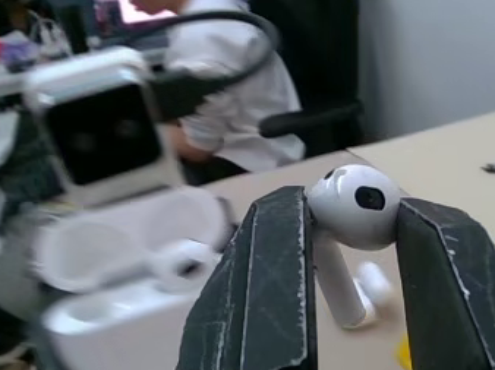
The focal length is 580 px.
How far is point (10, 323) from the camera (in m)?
0.339
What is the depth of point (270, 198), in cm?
9.1
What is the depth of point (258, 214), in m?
0.084
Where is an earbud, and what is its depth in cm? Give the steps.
Pixel: (355, 201)
Opposite edges: (346, 244), (357, 166)
Apparent size = sqrt((357 - 346)^2 + (244 - 166)^2) = 79 px
Physical size ≈ 1.3 cm
Distance = focal length * physical size / apparent size = 580 * 1.3 / 79 = 9.5 cm
